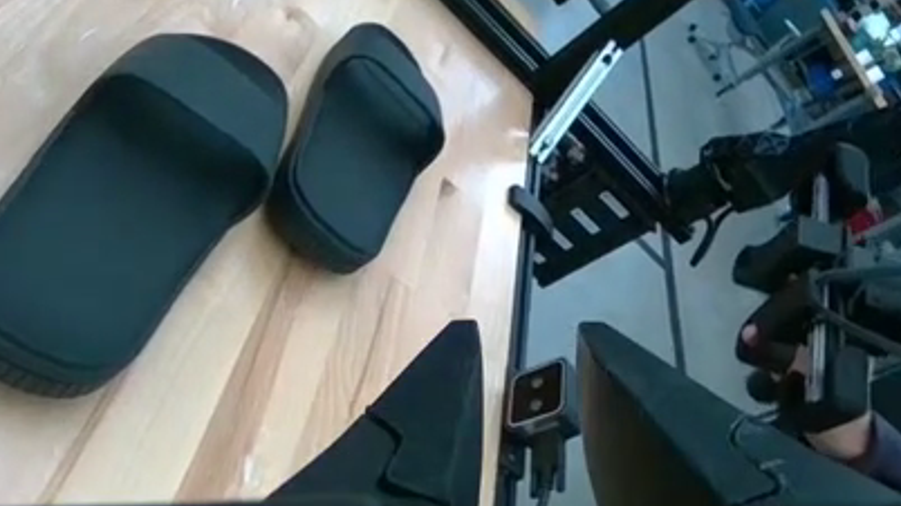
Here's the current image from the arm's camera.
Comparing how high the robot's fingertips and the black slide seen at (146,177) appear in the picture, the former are lower.
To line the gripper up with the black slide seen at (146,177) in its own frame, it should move 6.1 inches to the left and 1.6 inches down.
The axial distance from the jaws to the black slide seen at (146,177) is 8.8 inches.
